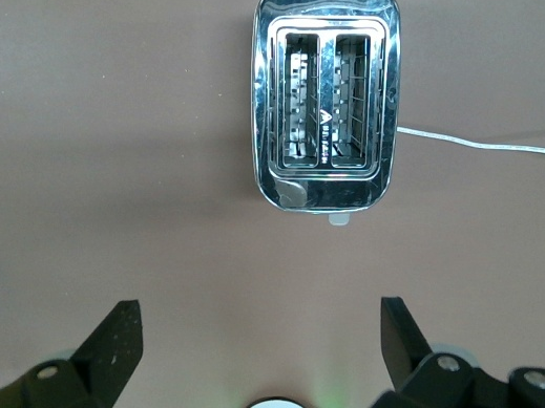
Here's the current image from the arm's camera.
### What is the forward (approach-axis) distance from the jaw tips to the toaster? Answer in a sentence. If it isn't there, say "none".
It's 26.3 cm.

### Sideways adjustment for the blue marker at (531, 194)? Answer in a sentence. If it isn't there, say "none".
none

